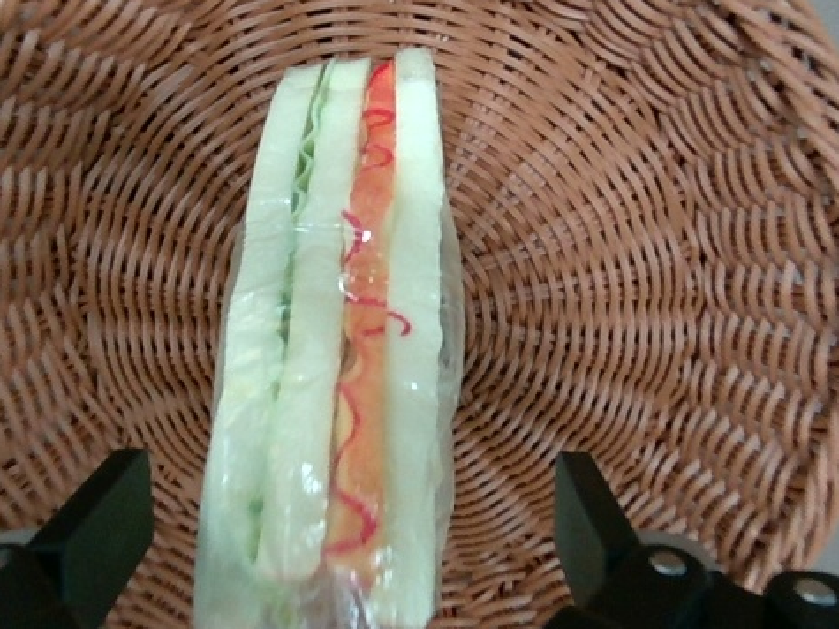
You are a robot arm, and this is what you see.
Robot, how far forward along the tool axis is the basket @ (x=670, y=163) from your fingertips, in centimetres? 7.3 centimetres
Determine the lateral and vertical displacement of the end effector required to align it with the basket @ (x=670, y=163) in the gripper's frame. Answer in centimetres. 9.9 centimetres right and 6.7 centimetres up
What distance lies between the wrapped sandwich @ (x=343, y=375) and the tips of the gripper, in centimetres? 2.9 centimetres
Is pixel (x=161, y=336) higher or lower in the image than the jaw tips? higher
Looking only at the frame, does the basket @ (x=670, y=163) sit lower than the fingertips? no
